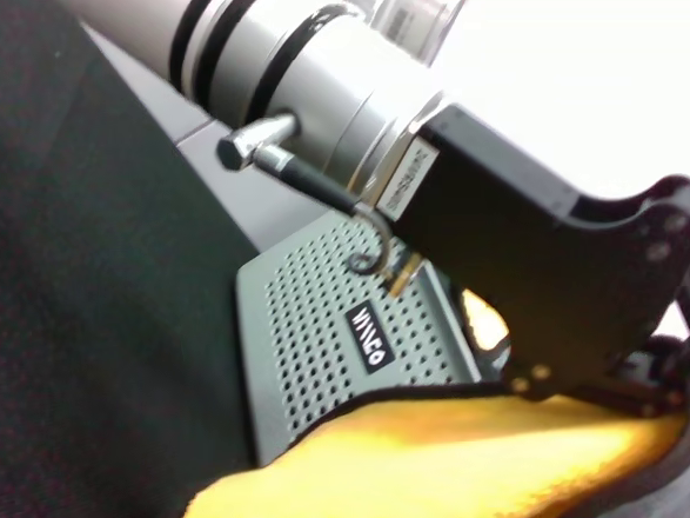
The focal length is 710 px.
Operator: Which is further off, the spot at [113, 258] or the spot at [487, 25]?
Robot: Looking at the spot at [113, 258] and the spot at [487, 25], the one further back is the spot at [487, 25].
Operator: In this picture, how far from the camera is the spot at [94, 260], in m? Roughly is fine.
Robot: The spot at [94, 260] lies at roughly 0.41 metres from the camera.
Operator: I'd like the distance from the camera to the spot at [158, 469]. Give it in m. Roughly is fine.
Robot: The spot at [158, 469] has a depth from the camera of 0.37 metres.
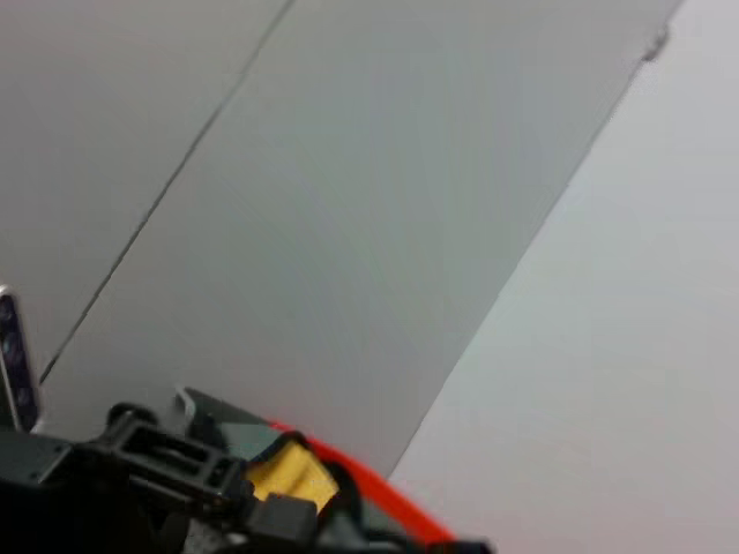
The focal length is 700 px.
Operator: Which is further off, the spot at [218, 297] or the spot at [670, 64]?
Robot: Looking at the spot at [218, 297] and the spot at [670, 64], the one further back is the spot at [670, 64].
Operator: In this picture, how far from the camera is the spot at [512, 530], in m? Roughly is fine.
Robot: The spot at [512, 530] lies at roughly 0.69 metres from the camera.
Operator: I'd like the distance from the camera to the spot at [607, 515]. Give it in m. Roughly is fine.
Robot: The spot at [607, 515] has a depth from the camera of 0.63 metres.
